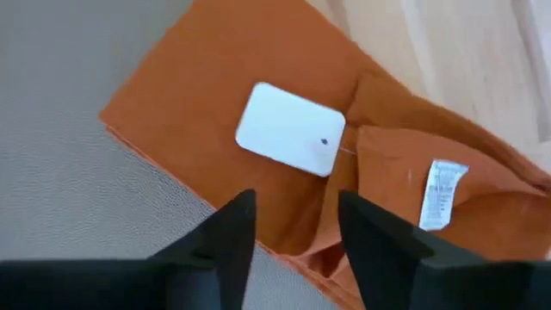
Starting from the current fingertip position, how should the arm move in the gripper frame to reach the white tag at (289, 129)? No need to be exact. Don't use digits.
zero centimetres left, two centimetres up and four centimetres forward
